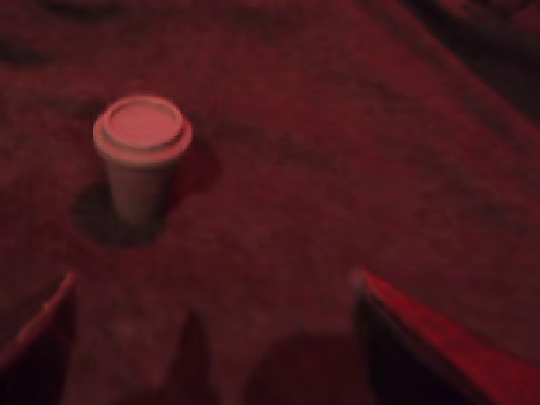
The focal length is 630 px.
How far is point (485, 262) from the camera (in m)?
0.24
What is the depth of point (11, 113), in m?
0.29
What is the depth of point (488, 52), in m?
0.32
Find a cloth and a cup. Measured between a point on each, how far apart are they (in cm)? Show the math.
Cloth: at (397, 121), depth: about 29.2 cm
Cup: at (141, 138), depth: about 22.2 cm
Difference across the image: about 11.3 cm
Depth difference = 29.2 - 22.2 = 7.0 cm
Straight-line distance = sqrt(difference across the image^2 + depth difference^2) = sqrt(11.3^2 + 7.0^2) = 13.3 cm
